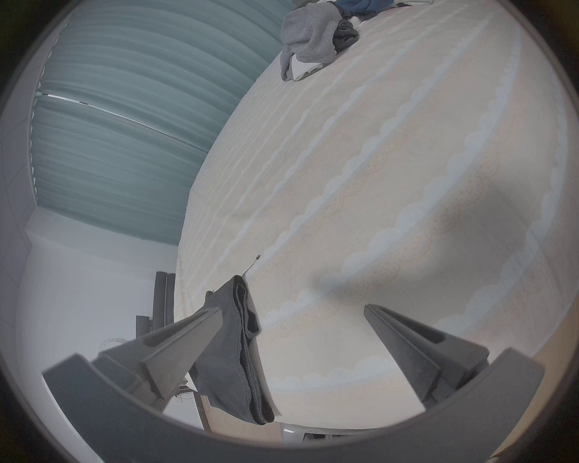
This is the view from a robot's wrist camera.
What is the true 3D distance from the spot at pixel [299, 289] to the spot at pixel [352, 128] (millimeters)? Close to 185mm.
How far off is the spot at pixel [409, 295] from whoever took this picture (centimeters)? 8.5cm, roughly.
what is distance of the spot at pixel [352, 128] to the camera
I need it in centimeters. It's 14.9cm away.
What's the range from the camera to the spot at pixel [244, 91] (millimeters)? About 1020mm.
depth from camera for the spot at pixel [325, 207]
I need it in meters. 0.155m, roughly.
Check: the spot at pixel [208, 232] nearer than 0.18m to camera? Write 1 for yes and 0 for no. 0
